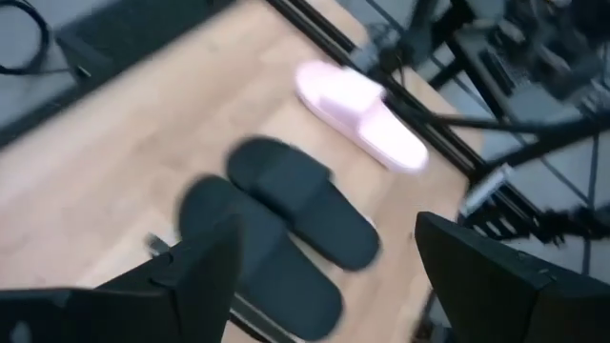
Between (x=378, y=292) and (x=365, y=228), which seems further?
(x=378, y=292)

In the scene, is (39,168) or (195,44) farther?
(195,44)

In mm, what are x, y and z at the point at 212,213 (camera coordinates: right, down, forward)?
(-109, 46, 354)

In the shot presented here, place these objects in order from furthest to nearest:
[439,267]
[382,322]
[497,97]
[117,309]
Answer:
[497,97] → [382,322] → [439,267] → [117,309]

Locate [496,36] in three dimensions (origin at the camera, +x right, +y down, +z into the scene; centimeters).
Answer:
(29.2, -21.3, 47.2)

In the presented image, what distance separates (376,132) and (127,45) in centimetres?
48.6

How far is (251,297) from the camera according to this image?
1.176 ft

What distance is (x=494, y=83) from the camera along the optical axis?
34.44 inches

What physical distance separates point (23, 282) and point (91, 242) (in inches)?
3.32

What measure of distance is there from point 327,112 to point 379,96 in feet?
0.278

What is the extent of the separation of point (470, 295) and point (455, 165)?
80.1 centimetres

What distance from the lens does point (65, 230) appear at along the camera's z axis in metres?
0.434

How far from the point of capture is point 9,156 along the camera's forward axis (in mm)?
439

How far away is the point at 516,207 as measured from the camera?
0.813m

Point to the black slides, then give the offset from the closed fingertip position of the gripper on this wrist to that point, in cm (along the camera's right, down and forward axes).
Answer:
(281, 230), offset (-4.0, 4.5, 24.6)

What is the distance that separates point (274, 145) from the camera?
410 millimetres

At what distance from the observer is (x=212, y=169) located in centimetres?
55.1

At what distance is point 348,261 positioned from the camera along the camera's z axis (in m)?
0.400
